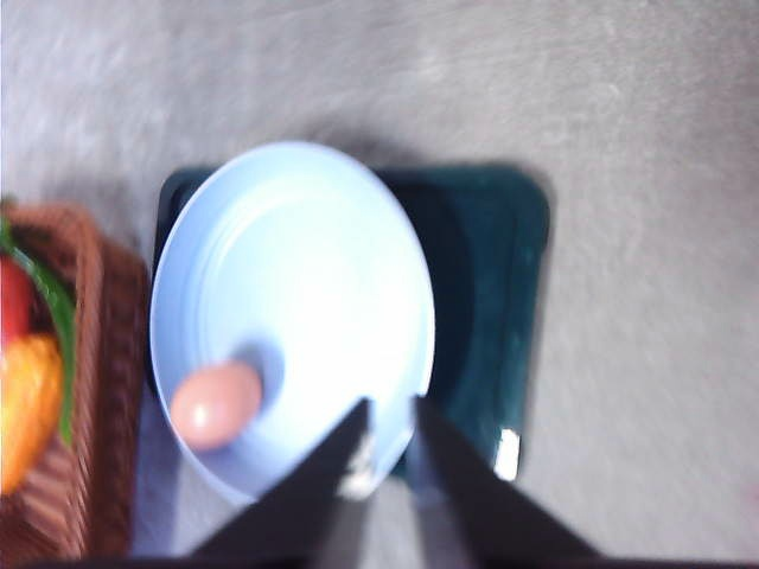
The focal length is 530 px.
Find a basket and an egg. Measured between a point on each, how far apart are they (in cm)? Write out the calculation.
Basket: pixel (69, 510), depth ~ 32.0 cm
Egg: pixel (217, 400), depth ~ 29.2 cm
Gap across the image ~ 12.1 cm
Depth gap = 32.0 - 29.2 = 2.8 cm
Distance = sqrt(gap across the image**2 + depth gap**2) = sqrt(12.1**2 + 2.8**2) = 12.4 cm
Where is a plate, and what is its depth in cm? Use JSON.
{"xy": [291, 273], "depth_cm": 31.0}
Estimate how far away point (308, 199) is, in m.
0.30
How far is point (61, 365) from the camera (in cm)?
37.6
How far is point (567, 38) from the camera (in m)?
0.24
